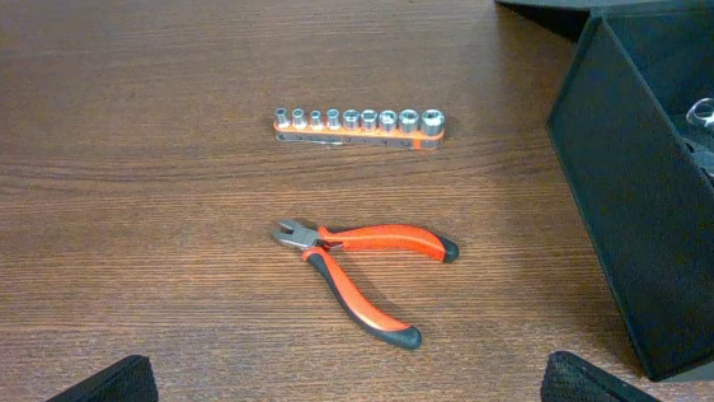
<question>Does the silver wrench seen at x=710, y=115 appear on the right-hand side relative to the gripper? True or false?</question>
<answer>true</answer>
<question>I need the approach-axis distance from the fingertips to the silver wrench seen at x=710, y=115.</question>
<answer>0.212 metres</answer>
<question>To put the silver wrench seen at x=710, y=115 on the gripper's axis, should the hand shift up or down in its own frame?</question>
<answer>up</answer>
